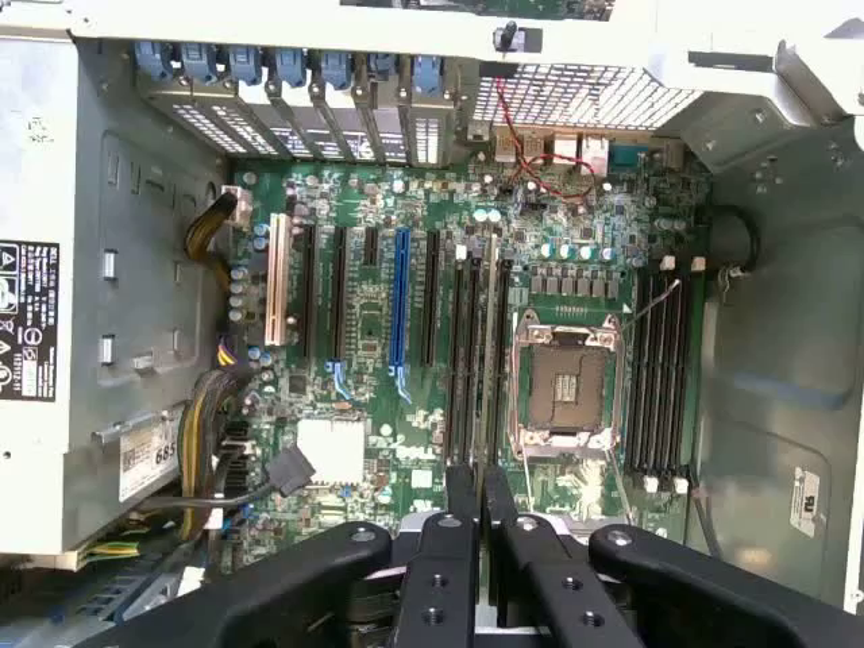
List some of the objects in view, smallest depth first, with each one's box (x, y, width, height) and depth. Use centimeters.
- black yellow cable bundle: [180, 367, 70, 174], 27.6 cm
- black yellow cable bundle: [185, 193, 53, 100], 28.5 cm
- black cable connector: [139, 444, 176, 66], 29.8 cm
- red wire: [495, 78, 100, 122], 34.3 cm
- black RAM slot: [300, 224, 17, 135], 34.5 cm
- black RAM slot: [363, 227, 16, 39], 34.7 cm
- black RAM slot: [331, 225, 17, 134], 34.8 cm
- blue expansion slot: [389, 228, 21, 176], 34.9 cm
- black RAM slot: [421, 230, 19, 136], 35.0 cm
- green motherboard: [225, 147, 484, 419], 35.2 cm
- black RAM slot: [487, 259, 26, 207], 35.6 cm
- black RAM slot: [444, 263, 20, 197], 35.6 cm
- black RAM slot: [459, 258, 23, 205], 35.7 cm

